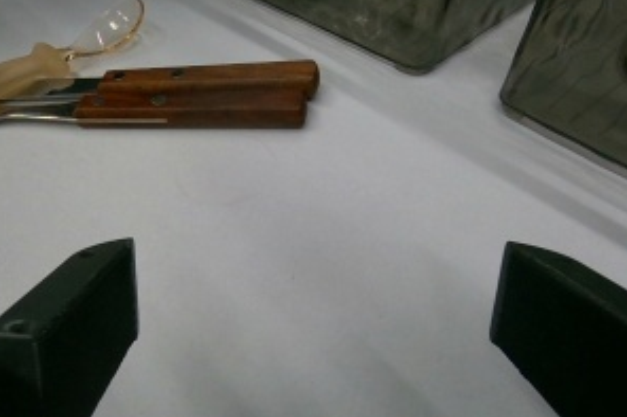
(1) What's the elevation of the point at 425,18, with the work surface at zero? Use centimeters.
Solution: around 2.5 cm
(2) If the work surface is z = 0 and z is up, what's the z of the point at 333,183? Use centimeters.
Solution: around 0.0 cm
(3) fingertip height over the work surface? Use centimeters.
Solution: around 3.2 cm
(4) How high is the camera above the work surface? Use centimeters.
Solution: around 12.4 cm
